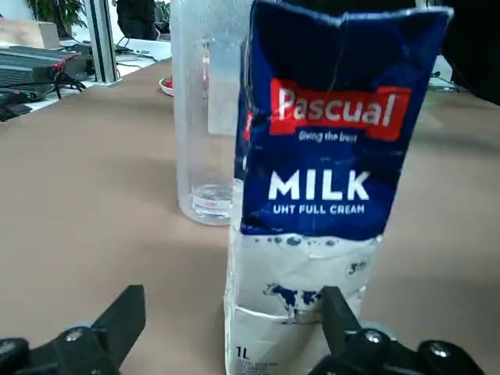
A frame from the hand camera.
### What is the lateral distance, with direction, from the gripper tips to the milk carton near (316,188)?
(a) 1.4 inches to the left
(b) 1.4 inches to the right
(b) 1.4 inches to the right

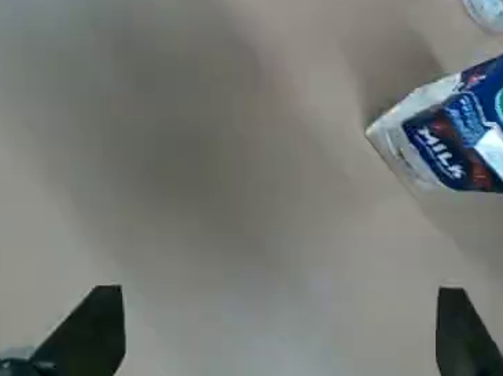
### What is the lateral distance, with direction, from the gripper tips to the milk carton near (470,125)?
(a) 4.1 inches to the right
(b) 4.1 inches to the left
(a) 4.1 inches to the right

